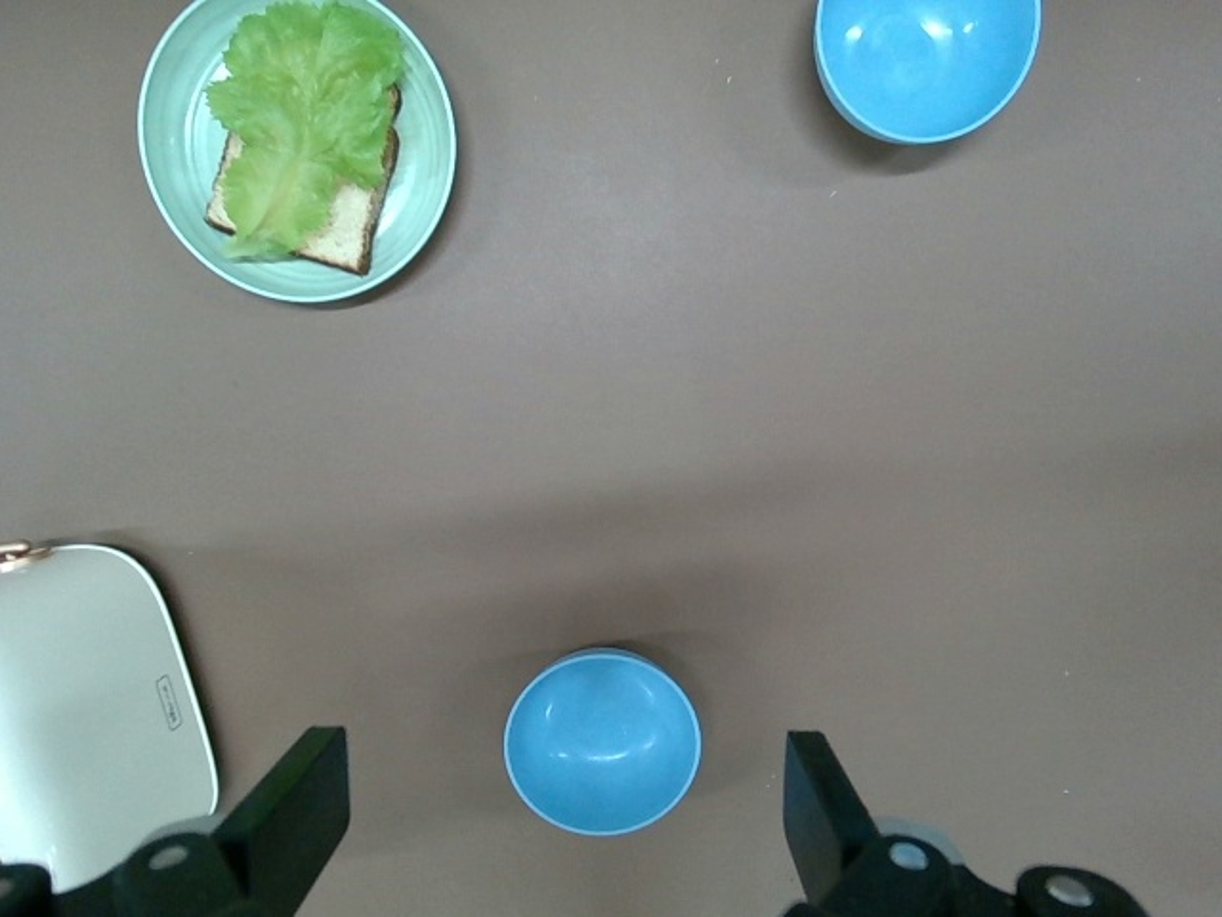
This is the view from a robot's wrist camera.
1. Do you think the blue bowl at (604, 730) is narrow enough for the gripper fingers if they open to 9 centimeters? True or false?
False.
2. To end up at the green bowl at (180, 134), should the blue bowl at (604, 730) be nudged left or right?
left
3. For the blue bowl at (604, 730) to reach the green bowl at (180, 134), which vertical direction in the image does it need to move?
up
